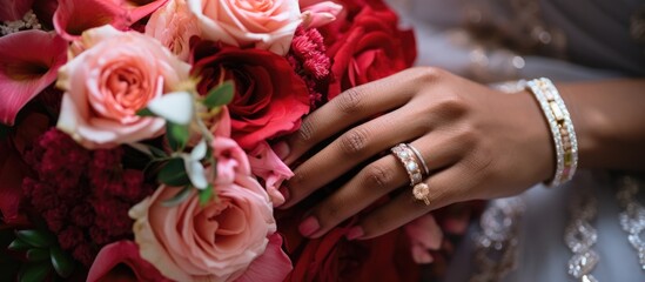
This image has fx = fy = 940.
What's the red celosia flower at (82, 193)'s width? Round it. Don't use digits. Answer: three inches
Say which is nearer to the lens: the bangle or the red celosia flower at (82, 193). Answer: the red celosia flower
How broad is the pink rose at (115, 87)? Round it. Don't use digits. Answer: three inches
